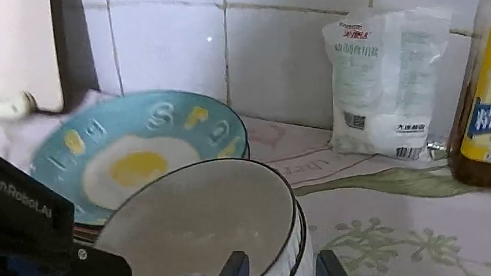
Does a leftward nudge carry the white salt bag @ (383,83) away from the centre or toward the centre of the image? toward the centre
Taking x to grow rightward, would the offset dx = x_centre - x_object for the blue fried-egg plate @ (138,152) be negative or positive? positive
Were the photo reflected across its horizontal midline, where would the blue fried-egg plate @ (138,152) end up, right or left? left
